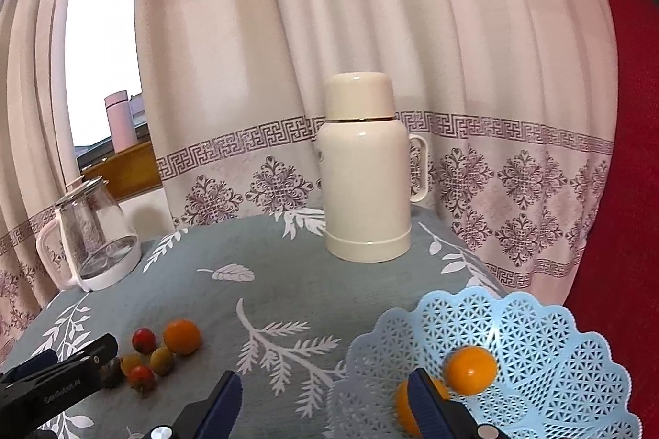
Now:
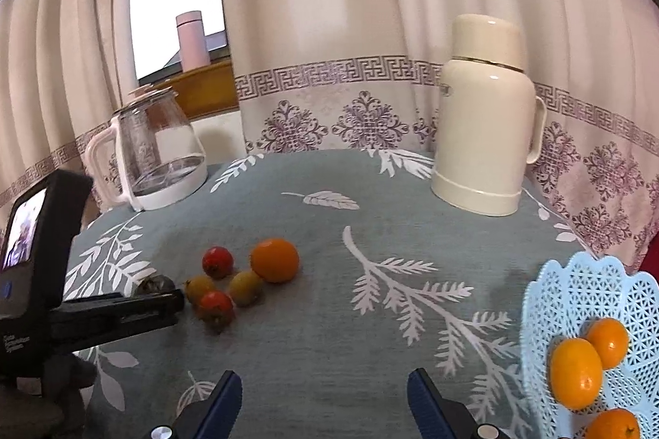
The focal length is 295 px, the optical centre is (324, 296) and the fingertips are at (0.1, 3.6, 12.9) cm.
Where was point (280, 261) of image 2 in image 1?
[185, 338]
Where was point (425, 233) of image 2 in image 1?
[308, 293]
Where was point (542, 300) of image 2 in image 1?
[385, 345]
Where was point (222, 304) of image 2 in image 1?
[145, 376]
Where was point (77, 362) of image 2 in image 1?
[38, 437]
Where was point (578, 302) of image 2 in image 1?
[438, 337]
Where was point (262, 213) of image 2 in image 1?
[180, 292]
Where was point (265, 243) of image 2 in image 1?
[174, 323]
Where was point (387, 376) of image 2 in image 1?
[257, 422]
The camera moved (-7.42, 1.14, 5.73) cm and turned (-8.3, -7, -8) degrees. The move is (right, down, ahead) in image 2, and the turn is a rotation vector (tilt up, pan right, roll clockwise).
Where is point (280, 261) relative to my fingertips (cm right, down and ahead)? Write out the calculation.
In image 1: (185, 338)
Lens distortion: too large to triangulate
Depth by eye: about 22.6 cm
Right of the camera = (x - centre x) * depth / focal length = (280 - 324) * 22.6 / 295 = -3.4 cm
Down from the camera = (y - centre y) * depth / focal length = (261 - 296) * 22.6 / 295 = -2.7 cm
From the fingertips = (right, down, depth) - fingertips = (-3.4, -2.7, 22.6) - (0.1, 3.6, 12.9) = (-3.5, -6.3, 9.7) cm
Between the fingers? no
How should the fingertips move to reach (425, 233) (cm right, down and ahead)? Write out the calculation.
In image 1: (308, 293)
Lens distortion: too large to triangulate
Depth by eye: about 27.5 cm
Right of the camera: about 10.0 cm
Down from the camera: about -6.2 cm
From the fingertips = (right, down, depth) - fingertips = (10.0, -6.2, 27.5) - (0.1, 3.6, 12.9) = (9.9, -9.8, 14.6) cm
Between the fingers? no
